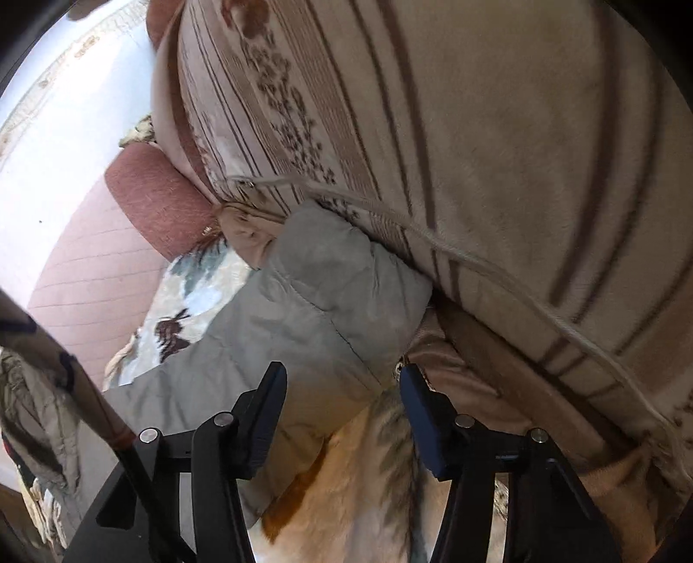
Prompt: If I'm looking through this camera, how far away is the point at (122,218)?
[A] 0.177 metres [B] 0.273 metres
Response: B

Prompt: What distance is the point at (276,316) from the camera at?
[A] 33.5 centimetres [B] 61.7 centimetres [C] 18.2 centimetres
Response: C

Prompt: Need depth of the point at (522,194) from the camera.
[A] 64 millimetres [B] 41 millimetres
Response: A

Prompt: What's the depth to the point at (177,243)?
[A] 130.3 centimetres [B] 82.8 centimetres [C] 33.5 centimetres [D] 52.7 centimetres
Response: C

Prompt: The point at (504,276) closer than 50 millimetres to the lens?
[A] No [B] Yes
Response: A

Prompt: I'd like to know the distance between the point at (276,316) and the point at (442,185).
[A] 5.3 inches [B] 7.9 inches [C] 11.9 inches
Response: A

